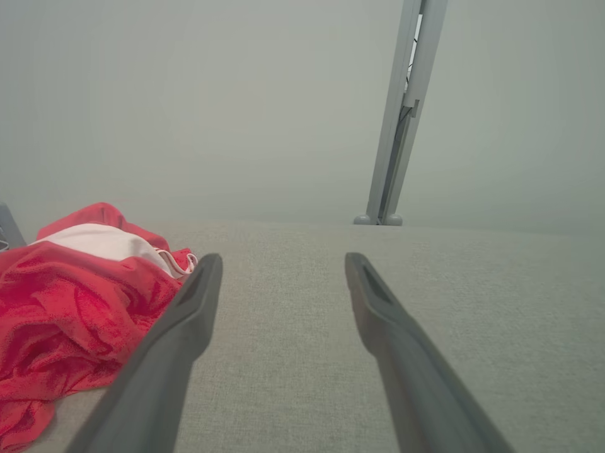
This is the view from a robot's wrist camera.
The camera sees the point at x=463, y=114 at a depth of 651 mm.
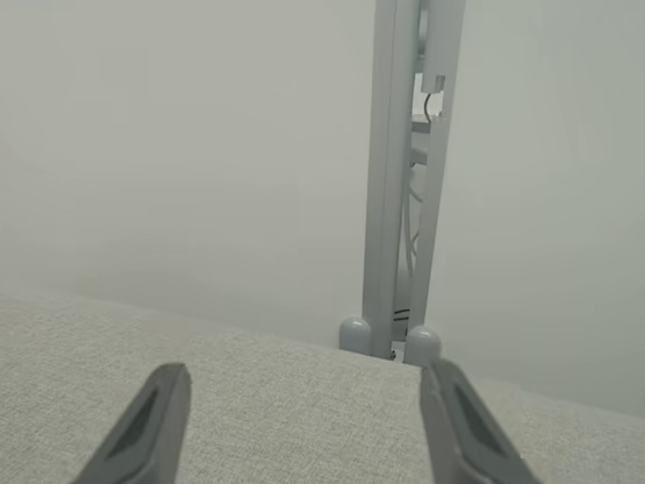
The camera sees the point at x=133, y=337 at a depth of 381 mm.
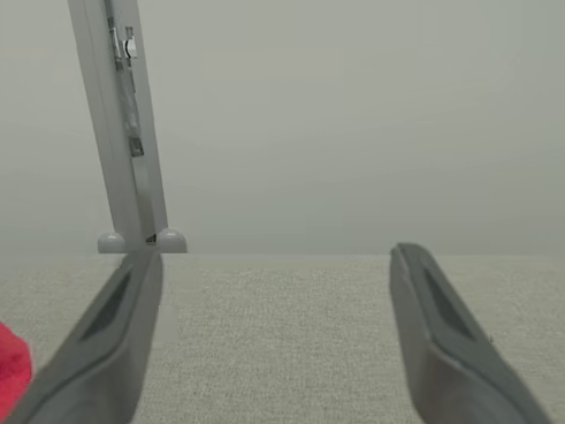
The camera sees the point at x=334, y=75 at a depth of 647 mm.
